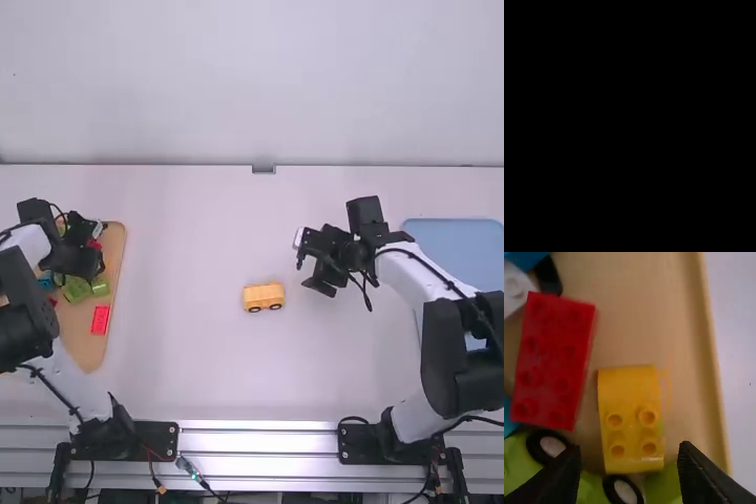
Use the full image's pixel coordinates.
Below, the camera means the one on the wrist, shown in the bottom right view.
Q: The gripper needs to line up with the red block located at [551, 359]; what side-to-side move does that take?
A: left by 38 millimeters
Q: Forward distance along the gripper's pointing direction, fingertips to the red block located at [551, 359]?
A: about 23 millimeters
